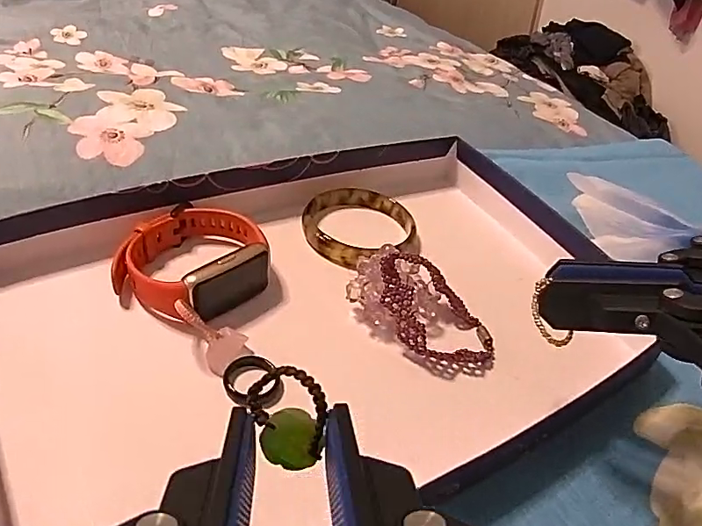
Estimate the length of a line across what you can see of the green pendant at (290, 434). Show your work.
Real size ≈ 1.5 cm
Edges: (290, 407), (290, 470)
Apparent size = 470 − 407 = 63 px
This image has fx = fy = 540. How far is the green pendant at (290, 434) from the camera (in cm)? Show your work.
Distance from the camera = focal length × real size ÷ apparent size = 540 × 1.5 ÷ 63 = 12.9 cm
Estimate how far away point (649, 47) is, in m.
1.32
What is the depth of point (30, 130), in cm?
44.4
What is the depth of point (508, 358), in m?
0.23
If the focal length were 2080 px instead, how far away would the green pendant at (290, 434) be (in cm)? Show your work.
Distance from the camera = focal length × real size ÷ apparent size = 2080 × 1.5 ÷ 63 = 49.5 cm
